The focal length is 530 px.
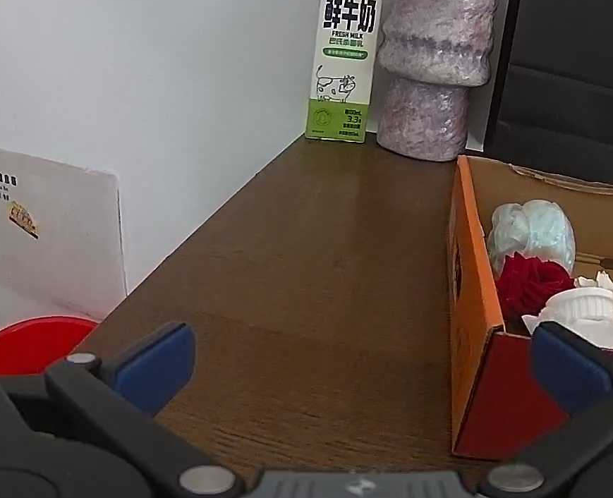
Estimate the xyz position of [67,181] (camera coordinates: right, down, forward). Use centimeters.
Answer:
(-44.2, -11.3, 89.4)

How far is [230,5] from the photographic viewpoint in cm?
68.3

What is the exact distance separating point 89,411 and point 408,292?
0.918ft

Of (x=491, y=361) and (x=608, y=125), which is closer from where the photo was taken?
(x=491, y=361)

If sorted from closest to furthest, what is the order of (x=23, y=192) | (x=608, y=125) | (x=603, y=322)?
1. (x=603, y=322)
2. (x=608, y=125)
3. (x=23, y=192)

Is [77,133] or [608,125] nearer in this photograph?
[608,125]

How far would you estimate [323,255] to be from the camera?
37.5cm

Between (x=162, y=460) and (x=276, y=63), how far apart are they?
69.6 cm

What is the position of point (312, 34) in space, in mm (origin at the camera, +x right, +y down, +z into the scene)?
(4, -288, 669)

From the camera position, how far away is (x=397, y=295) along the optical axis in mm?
333

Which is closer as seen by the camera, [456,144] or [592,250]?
[592,250]

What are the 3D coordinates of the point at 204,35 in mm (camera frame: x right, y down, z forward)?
(-154, -305, 712)

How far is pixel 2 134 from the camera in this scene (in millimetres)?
910

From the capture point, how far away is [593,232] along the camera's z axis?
1.227ft

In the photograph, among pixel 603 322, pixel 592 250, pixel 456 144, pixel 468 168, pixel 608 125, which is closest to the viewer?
pixel 603 322

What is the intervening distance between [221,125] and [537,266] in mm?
572

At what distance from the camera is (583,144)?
1.715 ft

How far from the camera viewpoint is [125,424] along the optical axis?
0.07 meters

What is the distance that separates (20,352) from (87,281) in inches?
8.08

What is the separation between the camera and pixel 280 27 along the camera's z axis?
2.220 ft

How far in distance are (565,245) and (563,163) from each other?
259mm

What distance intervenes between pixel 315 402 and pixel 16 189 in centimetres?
93.6

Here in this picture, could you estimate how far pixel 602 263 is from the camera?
0.38 m
